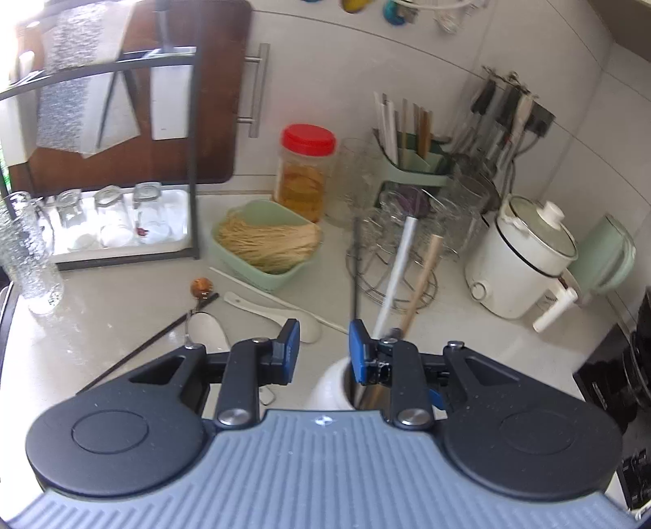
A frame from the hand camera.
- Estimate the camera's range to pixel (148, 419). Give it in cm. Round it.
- 5cm
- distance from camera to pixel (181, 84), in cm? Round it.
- 26cm
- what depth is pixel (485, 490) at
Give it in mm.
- 35mm
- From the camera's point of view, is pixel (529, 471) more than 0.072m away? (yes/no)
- no
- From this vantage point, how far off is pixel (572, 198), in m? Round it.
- 0.82m
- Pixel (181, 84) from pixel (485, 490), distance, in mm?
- 367mm
